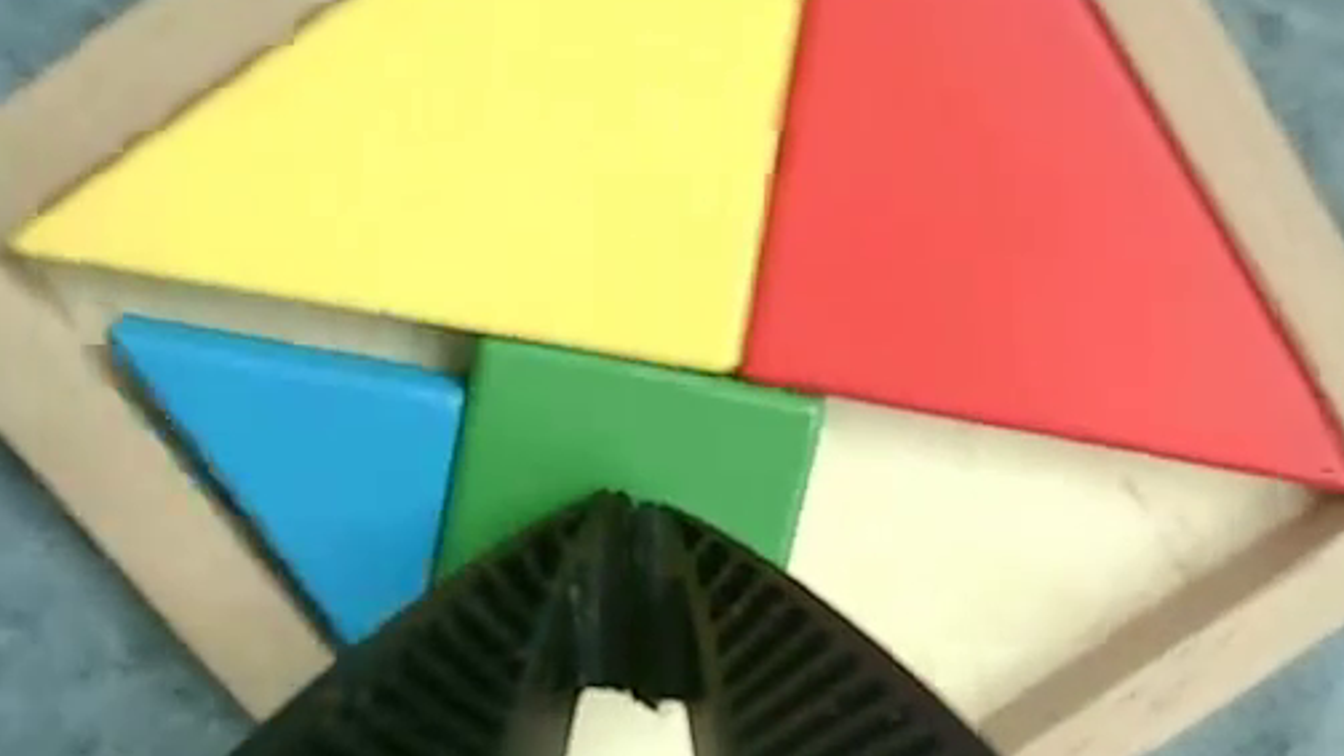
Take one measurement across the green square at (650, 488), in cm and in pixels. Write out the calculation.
Physical size ≈ 3.6 cm
Opposite edges: (458, 455), (800, 515)
Size in the image = √((800 − 458)² + (515 − 455)²) = 347 px
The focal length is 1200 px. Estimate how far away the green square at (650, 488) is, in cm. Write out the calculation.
Distance = focal length × physical size ÷ size in the image = 1200 × 3.6 ÷ 347 = 12.4 cm
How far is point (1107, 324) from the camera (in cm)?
12.1
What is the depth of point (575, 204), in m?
0.116
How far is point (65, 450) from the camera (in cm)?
12.0
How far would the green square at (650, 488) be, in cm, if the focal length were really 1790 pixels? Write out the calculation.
Distance = focal length × physical size ÷ size in the image = 1790 × 3.6 ÷ 347 = 18.6 cm
